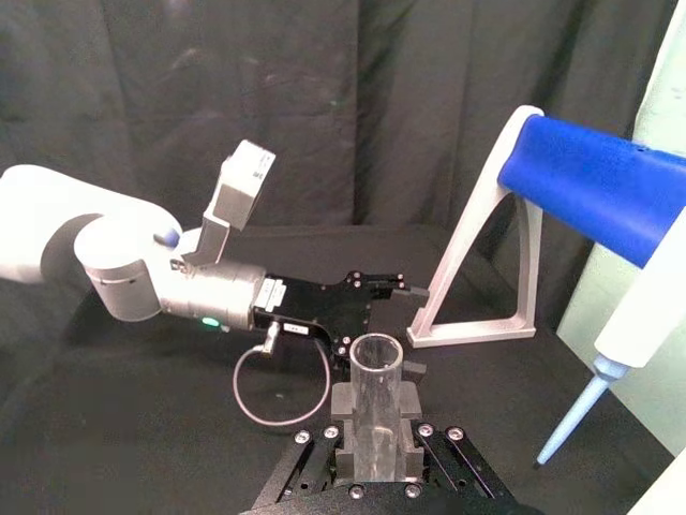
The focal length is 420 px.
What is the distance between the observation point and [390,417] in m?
0.136

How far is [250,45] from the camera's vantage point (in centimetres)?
65.8

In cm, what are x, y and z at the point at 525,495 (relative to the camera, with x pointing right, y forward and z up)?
(15.5, 35.4, -20.1)

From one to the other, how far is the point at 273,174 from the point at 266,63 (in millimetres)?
186

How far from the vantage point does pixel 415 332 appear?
513 mm

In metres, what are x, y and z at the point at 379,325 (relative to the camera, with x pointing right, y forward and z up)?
(0.049, 0.551, -0.088)

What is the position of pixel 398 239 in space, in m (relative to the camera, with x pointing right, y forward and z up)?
(0.103, 0.778, 0.034)

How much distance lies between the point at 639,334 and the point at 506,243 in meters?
0.676

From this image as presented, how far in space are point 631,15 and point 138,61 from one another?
0.773m

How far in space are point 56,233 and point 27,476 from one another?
19.8 centimetres

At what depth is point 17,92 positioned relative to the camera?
2.206 ft

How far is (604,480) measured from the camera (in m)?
0.370

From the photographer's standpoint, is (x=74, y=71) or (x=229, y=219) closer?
(x=229, y=219)

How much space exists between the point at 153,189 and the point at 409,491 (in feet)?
2.571

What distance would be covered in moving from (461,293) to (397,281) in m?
0.270

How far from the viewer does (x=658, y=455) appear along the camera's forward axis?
397 mm

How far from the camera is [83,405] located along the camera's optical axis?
1.314 feet

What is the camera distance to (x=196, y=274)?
1.144 feet

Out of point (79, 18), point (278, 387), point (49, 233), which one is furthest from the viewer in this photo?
point (79, 18)

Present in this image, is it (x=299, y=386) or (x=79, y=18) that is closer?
(x=299, y=386)

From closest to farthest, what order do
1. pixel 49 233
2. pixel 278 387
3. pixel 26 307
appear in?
pixel 49 233 → pixel 278 387 → pixel 26 307

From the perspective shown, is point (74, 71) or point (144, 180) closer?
point (74, 71)

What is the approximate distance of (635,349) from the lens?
0.239 m
